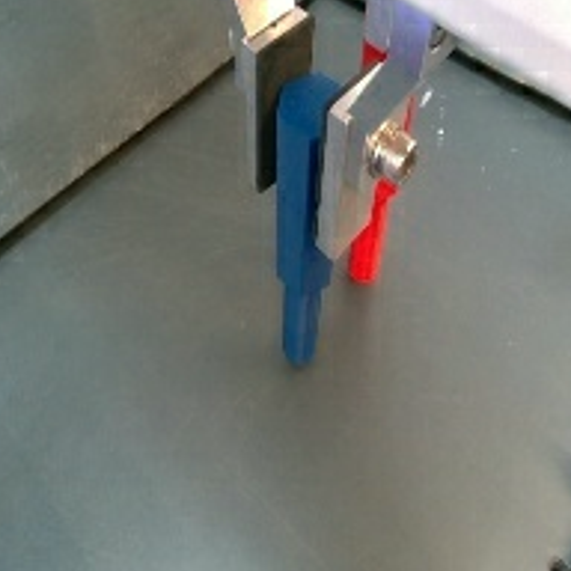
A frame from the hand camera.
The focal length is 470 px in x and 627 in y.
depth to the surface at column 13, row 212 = 9.6 inches.
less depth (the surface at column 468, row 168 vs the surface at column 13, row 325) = The surface at column 13, row 325.
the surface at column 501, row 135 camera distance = 11.4 inches.
